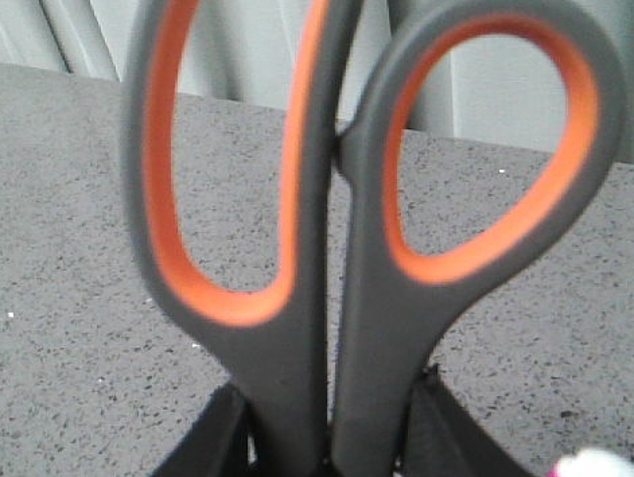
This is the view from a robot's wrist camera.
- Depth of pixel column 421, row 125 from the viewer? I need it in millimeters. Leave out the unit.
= 442
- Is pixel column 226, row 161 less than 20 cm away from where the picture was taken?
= no
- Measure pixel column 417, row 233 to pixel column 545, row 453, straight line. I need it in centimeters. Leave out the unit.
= 13.9
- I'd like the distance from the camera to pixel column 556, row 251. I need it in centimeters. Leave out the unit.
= 31.0
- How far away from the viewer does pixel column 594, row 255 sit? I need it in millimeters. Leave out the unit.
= 303
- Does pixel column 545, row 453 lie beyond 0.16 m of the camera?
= yes
